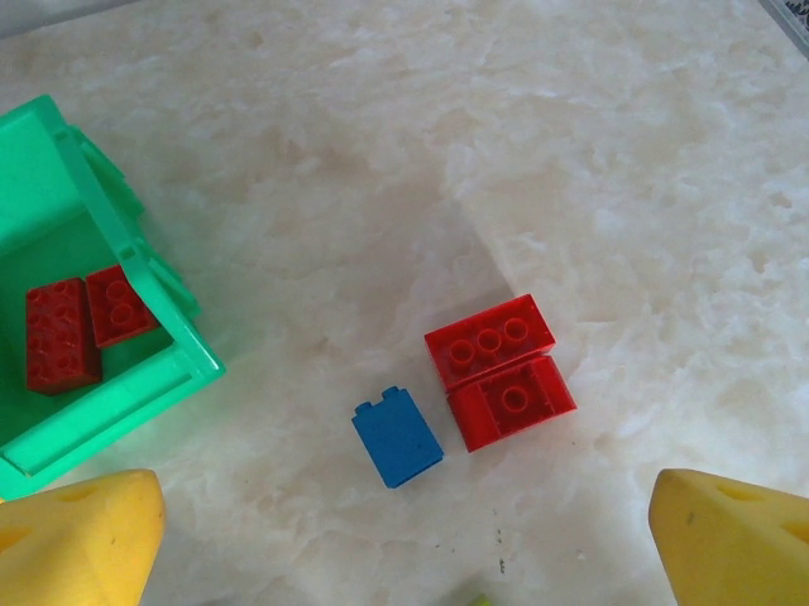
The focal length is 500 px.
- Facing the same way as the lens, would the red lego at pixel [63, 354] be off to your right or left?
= left
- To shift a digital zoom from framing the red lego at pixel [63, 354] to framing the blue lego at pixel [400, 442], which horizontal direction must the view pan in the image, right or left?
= right
